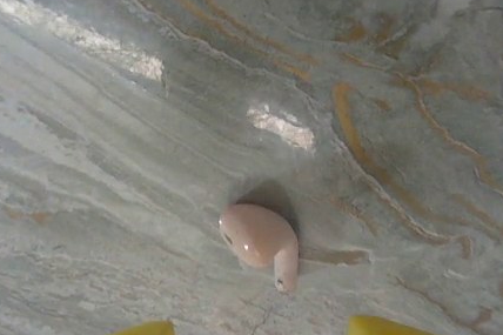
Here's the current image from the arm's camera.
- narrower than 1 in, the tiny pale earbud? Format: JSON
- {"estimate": true}
